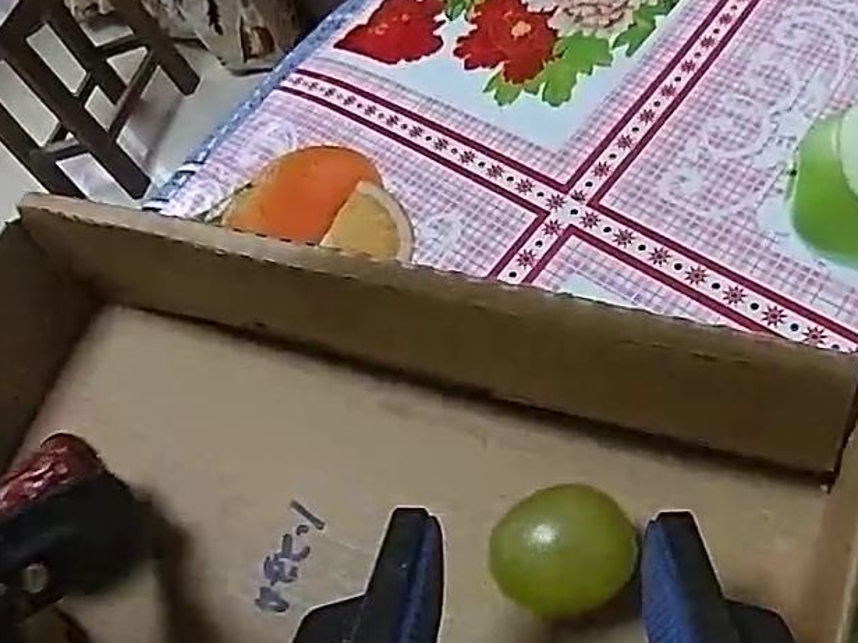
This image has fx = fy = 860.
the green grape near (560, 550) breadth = 0.023 metres
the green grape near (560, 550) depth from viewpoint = 0.130 metres
